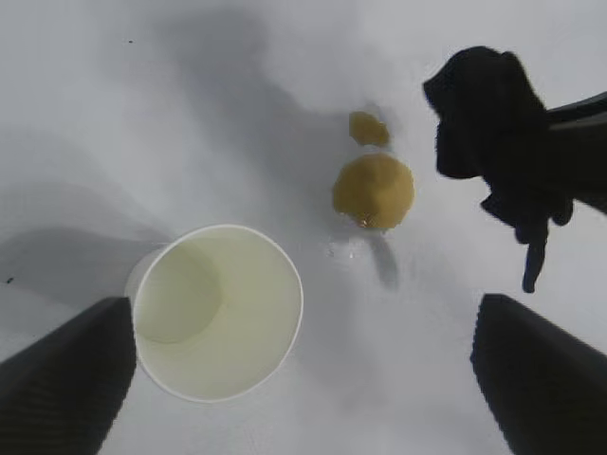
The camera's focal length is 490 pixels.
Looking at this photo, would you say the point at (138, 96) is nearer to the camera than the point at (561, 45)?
yes
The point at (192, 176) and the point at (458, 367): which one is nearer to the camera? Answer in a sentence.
Of the point at (192, 176) and the point at (458, 367), the one in front from the camera's view is the point at (192, 176).
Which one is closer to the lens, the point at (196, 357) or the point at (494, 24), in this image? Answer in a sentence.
Between the point at (196, 357) and the point at (494, 24), the one that comes first in depth is the point at (196, 357).
